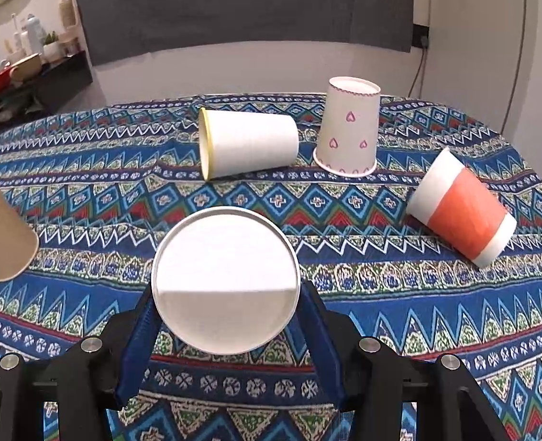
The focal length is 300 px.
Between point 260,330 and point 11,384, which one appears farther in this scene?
point 260,330

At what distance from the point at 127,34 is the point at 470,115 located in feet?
3.716

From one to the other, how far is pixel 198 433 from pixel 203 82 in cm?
101.3

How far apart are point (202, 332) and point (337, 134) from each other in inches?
9.58

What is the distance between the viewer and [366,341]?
81mm

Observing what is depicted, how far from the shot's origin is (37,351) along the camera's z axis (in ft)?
0.491

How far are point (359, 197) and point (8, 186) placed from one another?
459 mm

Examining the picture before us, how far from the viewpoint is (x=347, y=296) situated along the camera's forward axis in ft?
0.665

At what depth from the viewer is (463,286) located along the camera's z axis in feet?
0.673

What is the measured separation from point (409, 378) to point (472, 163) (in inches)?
15.32

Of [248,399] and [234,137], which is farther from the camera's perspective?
[234,137]

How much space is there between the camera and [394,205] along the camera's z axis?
27.5cm

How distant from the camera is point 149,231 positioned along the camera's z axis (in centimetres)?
24.2

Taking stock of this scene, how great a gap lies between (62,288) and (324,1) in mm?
1001

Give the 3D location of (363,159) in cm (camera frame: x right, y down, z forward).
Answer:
(9.9, -6.3, 29.4)

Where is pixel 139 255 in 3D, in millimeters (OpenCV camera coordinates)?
(-106, 30, 222)

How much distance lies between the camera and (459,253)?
22.7 cm

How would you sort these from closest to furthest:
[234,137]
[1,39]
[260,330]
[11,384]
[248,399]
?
1. [11,384]
2. [260,330]
3. [248,399]
4. [234,137]
5. [1,39]

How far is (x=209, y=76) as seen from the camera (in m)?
0.913

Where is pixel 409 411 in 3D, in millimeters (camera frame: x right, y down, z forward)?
(90, 116, 139)

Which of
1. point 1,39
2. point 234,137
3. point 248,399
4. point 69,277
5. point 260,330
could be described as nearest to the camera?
point 260,330

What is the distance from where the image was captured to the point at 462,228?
0.203 m

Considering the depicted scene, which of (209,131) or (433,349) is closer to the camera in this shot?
(433,349)
